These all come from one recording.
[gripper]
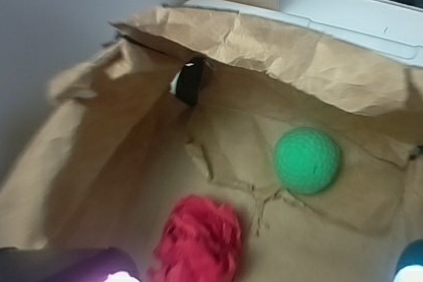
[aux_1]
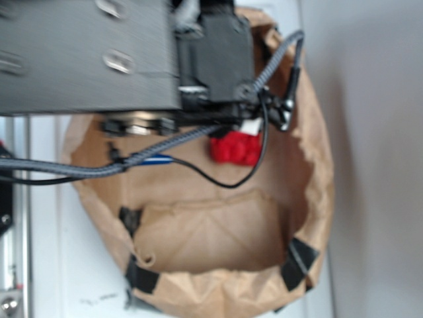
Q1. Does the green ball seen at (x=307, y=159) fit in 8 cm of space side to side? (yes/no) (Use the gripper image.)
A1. Yes.

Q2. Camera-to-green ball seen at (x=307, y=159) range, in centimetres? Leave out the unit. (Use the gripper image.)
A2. 19

